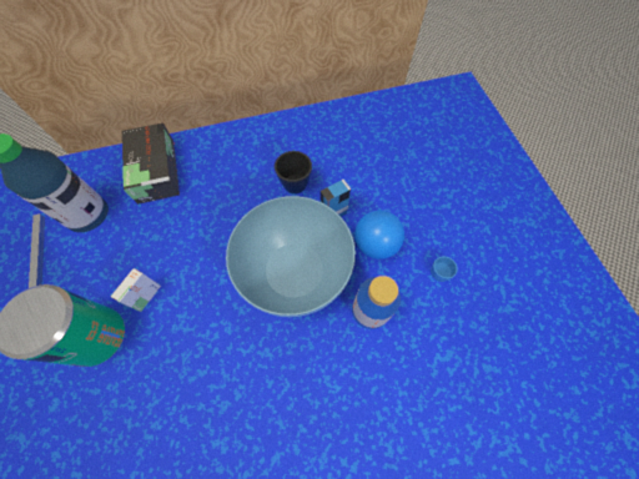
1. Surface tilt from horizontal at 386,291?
approximately 0°
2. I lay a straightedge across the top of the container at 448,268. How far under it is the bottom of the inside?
approximately 0.6 in
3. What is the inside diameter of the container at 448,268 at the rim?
approximately 1.1 in
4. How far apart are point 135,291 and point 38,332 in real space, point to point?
approximately 4.1 in
